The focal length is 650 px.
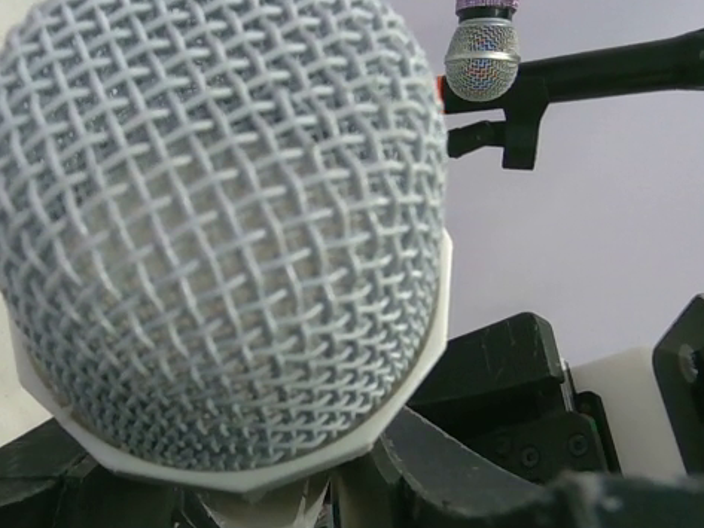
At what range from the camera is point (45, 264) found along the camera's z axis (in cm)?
6.3

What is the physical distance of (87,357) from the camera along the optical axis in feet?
0.21

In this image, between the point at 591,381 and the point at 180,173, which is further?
the point at 591,381

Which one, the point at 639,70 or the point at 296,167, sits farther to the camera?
the point at 639,70

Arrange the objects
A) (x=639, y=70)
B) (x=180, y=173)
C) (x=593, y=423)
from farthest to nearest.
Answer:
(x=639, y=70) > (x=593, y=423) > (x=180, y=173)

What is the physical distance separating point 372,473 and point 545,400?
0.13 metres

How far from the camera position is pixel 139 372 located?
0.07 meters

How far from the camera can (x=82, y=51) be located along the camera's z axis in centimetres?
6.3

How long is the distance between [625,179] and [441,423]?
2.170 ft

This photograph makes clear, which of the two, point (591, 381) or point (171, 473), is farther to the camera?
point (591, 381)

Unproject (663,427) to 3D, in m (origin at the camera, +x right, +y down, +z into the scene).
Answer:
(0.086, 0.046, 0.188)

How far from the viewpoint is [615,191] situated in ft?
2.59

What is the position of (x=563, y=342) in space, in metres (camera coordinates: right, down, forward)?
(0.275, 0.105, 0.881)

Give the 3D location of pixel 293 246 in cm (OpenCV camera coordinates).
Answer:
(-0.6, -0.2, 6.5)

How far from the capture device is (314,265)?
6.6 centimetres

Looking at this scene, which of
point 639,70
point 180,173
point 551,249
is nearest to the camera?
point 180,173

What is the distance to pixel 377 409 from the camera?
8.0 centimetres

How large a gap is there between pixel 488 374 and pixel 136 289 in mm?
151

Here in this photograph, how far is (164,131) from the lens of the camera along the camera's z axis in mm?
63

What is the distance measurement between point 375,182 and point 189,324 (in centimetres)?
2.4

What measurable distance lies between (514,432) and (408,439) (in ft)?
0.39

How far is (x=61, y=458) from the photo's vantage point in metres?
0.08

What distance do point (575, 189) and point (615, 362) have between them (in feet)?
2.07
